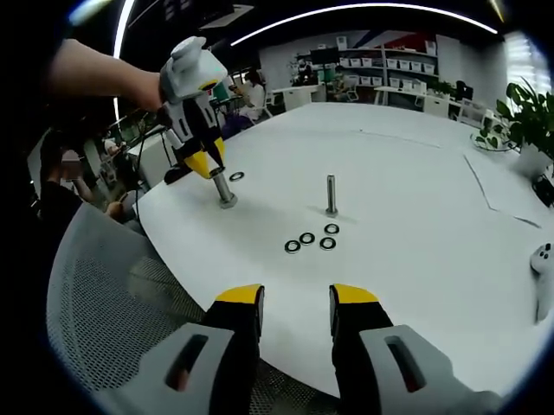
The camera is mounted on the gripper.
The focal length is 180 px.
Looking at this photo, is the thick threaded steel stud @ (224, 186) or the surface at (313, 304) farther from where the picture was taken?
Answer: The thick threaded steel stud @ (224, 186) lies farther out.
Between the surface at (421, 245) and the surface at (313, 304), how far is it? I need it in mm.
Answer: About 148 mm apart.
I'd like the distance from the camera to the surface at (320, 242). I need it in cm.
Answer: Approximately 21.7 cm.
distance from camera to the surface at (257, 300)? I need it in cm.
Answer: Somewhere near 8.9 cm.
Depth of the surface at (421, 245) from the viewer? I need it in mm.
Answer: About 179 mm.
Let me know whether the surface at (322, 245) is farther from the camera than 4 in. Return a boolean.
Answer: True
